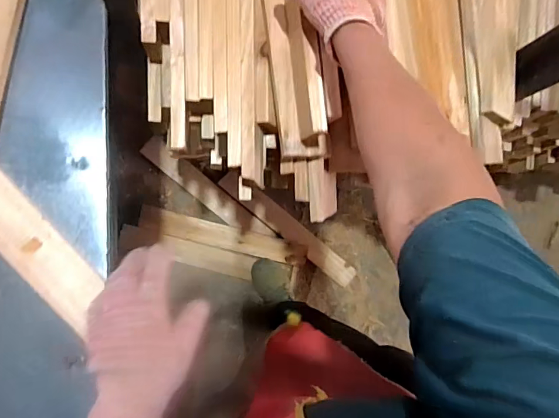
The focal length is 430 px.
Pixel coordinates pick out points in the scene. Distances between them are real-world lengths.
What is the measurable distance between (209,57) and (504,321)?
0.511 meters

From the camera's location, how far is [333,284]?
1391mm

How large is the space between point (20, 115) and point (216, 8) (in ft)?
0.955

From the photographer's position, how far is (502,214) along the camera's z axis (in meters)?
0.290

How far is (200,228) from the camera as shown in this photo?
130.1 cm

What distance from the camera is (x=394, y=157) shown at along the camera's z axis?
36.2cm

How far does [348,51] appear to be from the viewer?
450mm

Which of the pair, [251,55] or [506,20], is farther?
[506,20]

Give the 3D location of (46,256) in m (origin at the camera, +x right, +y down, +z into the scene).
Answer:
(-0.295, 0.061, 0.537)

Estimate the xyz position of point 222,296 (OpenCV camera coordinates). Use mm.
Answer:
(-181, 280, 1324)

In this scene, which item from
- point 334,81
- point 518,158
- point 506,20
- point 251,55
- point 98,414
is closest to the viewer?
point 98,414

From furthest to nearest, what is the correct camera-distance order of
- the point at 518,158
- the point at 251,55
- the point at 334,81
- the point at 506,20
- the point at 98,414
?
1. the point at 518,158
2. the point at 506,20
3. the point at 251,55
4. the point at 334,81
5. the point at 98,414

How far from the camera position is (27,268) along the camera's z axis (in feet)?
1.761

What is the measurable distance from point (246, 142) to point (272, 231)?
0.739m

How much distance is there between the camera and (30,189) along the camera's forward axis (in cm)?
55.7

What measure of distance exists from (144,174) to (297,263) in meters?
0.540

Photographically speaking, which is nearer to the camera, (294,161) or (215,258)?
(294,161)

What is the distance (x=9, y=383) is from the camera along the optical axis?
541 mm

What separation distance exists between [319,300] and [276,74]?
961 millimetres

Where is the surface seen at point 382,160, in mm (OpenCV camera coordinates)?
(89, -41, 374)

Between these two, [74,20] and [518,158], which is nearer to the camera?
[74,20]

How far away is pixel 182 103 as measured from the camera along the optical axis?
0.597 metres

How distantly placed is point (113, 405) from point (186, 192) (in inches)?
38.18
